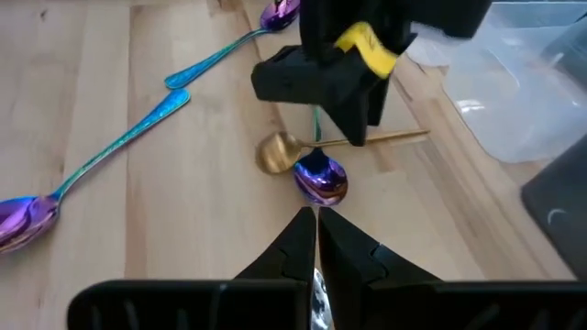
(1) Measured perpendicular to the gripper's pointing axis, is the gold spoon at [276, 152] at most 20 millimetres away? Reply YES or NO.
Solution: NO.
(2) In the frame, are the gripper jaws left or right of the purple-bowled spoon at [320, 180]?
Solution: Left.
